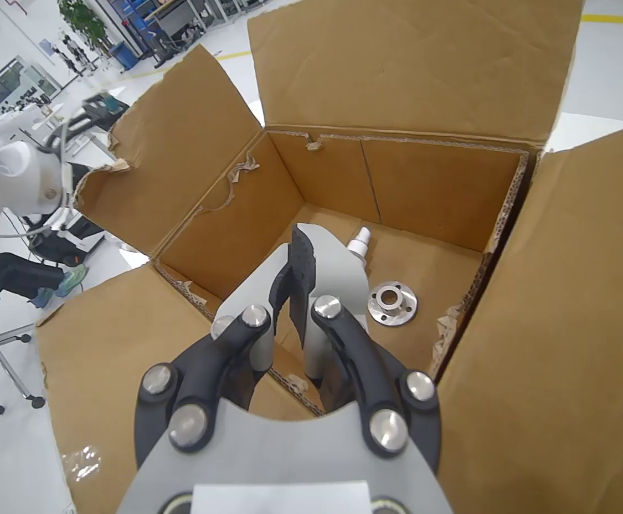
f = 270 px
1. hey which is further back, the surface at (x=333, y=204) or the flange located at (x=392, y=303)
The surface at (x=333, y=204)
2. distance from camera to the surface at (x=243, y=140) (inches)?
13.3 inches
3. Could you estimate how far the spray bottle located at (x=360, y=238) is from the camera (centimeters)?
36.5 centimeters
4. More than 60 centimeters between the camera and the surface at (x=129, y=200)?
No
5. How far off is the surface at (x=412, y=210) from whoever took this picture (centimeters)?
32.1 centimeters
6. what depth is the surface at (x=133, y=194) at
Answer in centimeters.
26.2 centimeters
